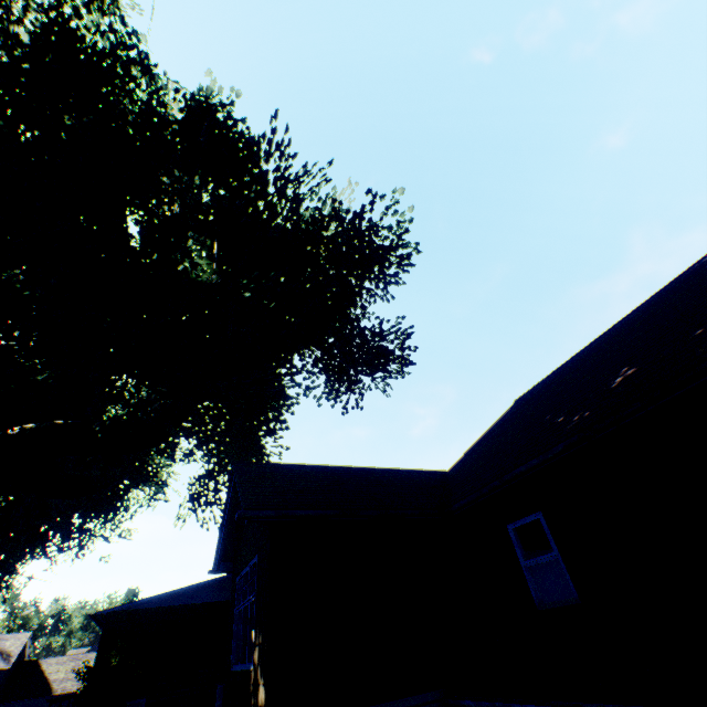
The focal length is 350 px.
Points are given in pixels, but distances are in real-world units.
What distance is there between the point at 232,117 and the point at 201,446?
59.3ft

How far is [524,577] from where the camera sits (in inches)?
295

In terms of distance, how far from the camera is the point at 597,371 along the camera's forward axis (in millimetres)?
8883

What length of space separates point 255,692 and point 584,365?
11215mm

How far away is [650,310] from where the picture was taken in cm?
959

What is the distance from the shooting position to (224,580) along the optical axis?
2578cm

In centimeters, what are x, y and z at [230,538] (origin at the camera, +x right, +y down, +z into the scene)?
(-397, 596, 1139)

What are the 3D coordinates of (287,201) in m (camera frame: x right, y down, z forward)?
(-3.05, -7.05, 16.41)

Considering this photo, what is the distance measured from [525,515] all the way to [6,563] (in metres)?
20.0

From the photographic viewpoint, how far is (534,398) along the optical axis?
12211mm

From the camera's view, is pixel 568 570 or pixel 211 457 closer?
pixel 568 570

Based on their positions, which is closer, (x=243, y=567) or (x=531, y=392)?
(x=243, y=567)

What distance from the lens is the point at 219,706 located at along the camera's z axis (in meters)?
28.6

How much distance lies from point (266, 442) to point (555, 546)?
1810cm

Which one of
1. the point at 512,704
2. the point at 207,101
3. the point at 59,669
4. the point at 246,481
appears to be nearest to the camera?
the point at 512,704

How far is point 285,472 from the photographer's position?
10.7m

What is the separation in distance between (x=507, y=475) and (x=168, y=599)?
26.6 metres

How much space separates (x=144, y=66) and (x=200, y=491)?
808 inches

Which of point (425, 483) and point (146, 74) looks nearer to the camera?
point (425, 483)

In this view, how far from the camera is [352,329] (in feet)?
60.1

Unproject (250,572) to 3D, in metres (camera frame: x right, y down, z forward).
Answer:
(-2.63, 5.57, 8.98)

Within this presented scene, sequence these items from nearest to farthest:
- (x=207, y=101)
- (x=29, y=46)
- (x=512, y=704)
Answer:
(x=512, y=704)
(x=29, y=46)
(x=207, y=101)

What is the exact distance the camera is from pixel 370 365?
16.2 m
